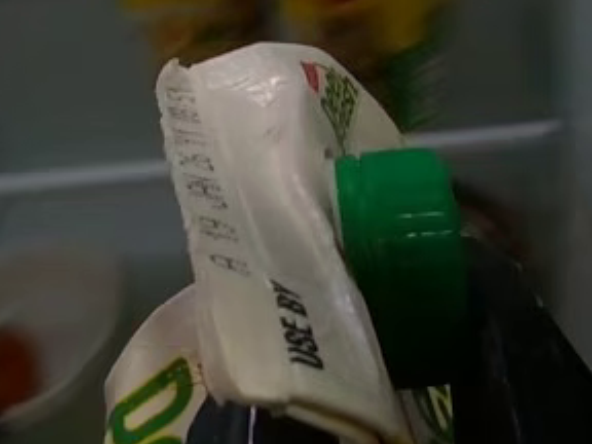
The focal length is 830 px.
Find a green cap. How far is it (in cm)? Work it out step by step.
Pixel: (397, 257)
Edge pixels: (390, 151), (422, 387)
Span in the image = sqrt((422 - 390)**2 + (387 - 151)**2) = 238 px
Physical span ~ 2.6 cm
Distance from the camera = focal length * physical span / span in the image = 830 * 2.6 / 238 = 9.1 cm
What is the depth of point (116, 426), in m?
0.124
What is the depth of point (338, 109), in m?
0.115
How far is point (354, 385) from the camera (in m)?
0.070
